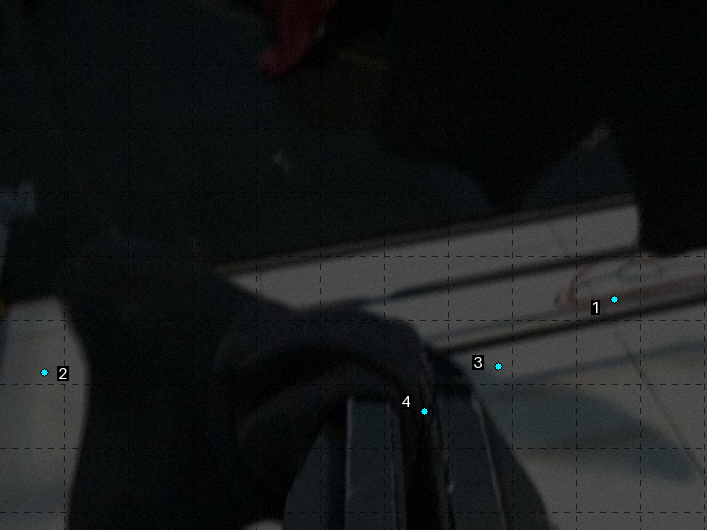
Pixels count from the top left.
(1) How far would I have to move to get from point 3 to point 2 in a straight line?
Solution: 0.712 m.
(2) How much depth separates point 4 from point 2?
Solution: 0.908 m.
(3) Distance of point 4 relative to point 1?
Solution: 1.063 m.
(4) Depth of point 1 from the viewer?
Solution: 1.054 m.
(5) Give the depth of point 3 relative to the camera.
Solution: 0.970 m.
